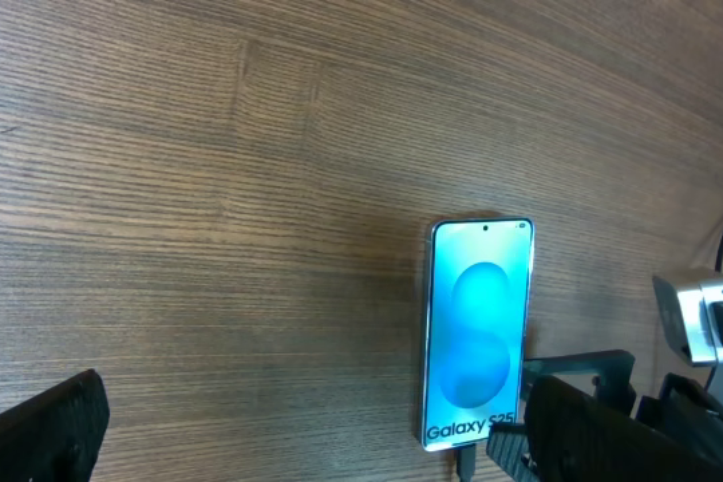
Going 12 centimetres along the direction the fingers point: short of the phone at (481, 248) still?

yes

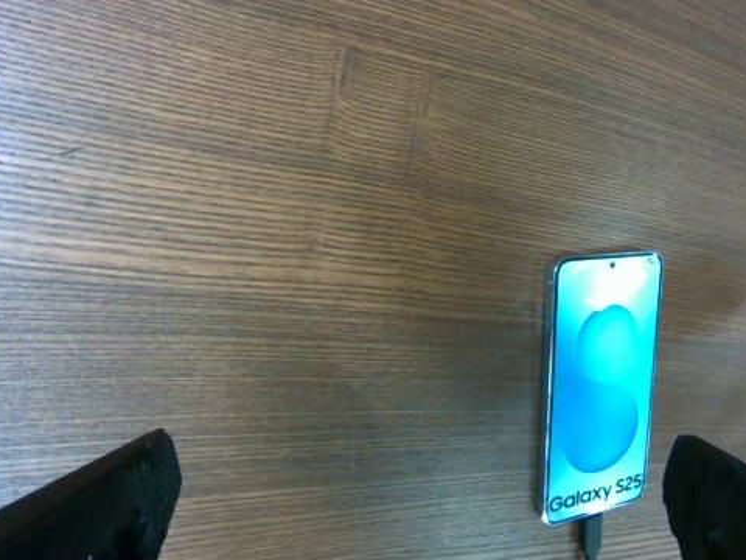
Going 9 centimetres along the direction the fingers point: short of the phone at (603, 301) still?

yes

